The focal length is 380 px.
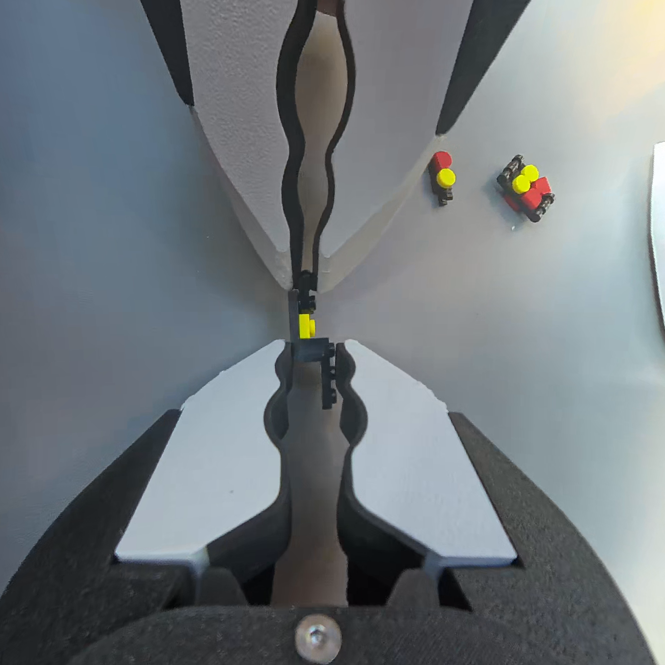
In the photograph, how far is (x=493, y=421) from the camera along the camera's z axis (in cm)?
17.0

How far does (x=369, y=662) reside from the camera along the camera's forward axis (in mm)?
43

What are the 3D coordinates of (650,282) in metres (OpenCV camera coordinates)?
(0.172, -0.024, 0.220)

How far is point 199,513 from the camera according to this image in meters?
0.064

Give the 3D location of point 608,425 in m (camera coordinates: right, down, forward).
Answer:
(0.136, 0.049, 0.191)

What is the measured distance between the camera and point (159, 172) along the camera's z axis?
0.474 ft

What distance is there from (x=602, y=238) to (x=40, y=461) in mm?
269

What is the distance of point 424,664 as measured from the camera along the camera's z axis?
4.3cm

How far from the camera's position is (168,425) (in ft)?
0.279

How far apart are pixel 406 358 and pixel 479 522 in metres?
0.099

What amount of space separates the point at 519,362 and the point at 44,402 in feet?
0.626

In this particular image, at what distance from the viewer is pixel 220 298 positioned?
0.142m

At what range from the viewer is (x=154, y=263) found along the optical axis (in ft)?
0.450

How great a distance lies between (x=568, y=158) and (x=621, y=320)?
89 mm

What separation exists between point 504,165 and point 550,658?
0.204 metres

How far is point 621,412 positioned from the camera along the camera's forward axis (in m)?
0.196

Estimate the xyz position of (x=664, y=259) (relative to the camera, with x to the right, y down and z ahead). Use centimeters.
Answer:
(17.0, -3.5, 21.1)
